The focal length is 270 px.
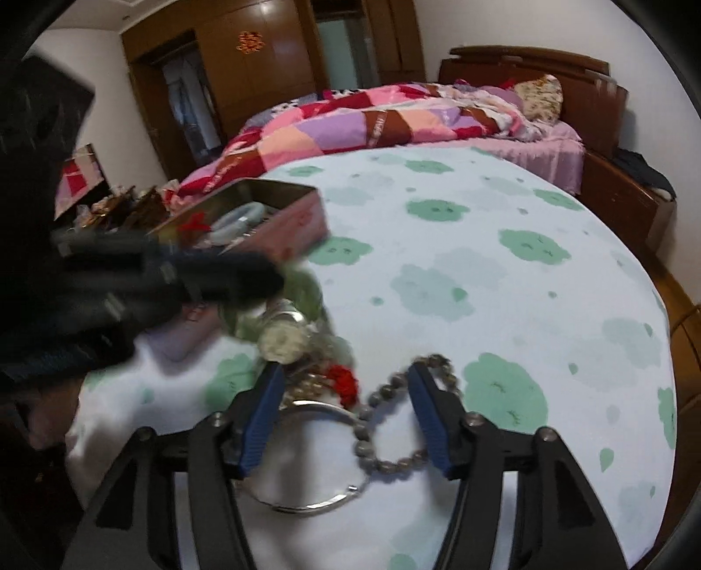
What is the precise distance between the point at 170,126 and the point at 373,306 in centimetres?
408.6

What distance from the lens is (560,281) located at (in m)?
0.16

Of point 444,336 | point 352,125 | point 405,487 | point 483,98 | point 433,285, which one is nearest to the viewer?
point 405,487

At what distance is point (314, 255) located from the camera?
0.24 meters

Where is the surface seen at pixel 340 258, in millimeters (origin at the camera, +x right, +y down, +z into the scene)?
(-1, -34, 226)

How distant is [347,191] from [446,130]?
34.00 inches

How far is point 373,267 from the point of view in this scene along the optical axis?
0.691ft

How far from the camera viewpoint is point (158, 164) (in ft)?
7.79

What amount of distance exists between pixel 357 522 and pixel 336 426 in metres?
0.05

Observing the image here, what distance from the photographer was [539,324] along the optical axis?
141 mm

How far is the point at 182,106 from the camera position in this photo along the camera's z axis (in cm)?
281.0

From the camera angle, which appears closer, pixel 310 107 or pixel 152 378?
pixel 152 378

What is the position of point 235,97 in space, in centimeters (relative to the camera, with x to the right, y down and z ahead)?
(-122.9, -233.3, 226.9)

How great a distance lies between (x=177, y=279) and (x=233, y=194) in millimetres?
275

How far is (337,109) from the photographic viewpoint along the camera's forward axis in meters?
0.97

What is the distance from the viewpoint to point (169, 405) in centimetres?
14.5

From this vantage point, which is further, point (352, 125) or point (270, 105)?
point (270, 105)

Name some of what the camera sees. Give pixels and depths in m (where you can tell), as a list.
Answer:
- silver bangle [306,456]
- grey bead bracelet [390,438]
- patchwork quilt [372,122]: 0.826 m
- red bead charm [344,379]: 0.131 m
